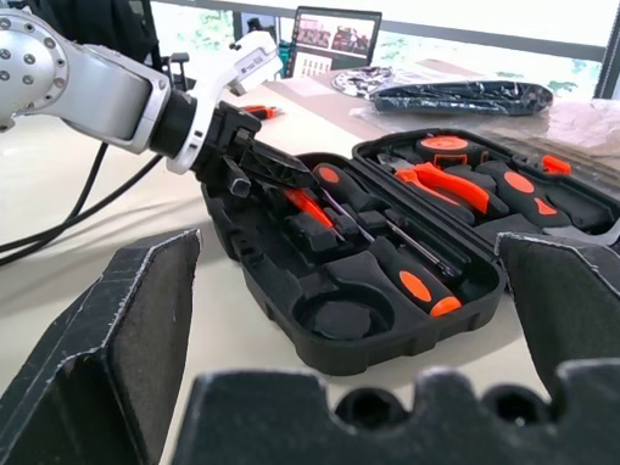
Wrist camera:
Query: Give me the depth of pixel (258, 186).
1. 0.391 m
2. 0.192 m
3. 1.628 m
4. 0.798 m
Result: 1. 0.391 m
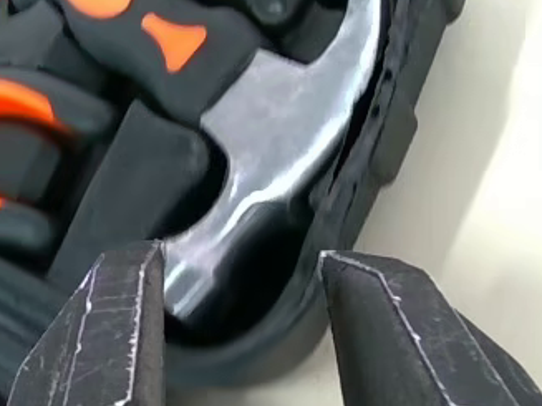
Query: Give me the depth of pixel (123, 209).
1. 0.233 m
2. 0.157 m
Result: 2. 0.157 m
